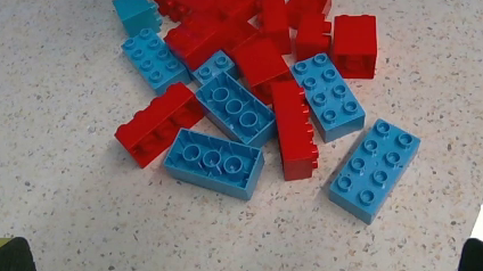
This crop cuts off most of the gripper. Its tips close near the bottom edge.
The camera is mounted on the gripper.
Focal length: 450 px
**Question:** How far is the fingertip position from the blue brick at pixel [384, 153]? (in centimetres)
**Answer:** approx. 22.0 cm

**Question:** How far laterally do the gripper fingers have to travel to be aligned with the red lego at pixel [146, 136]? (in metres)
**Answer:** 0.072 m to the left

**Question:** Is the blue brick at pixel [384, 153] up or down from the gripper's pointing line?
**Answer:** down

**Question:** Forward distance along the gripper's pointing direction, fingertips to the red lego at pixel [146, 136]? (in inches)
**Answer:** approx. 8.0 in

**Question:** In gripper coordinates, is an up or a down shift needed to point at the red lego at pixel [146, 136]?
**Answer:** down

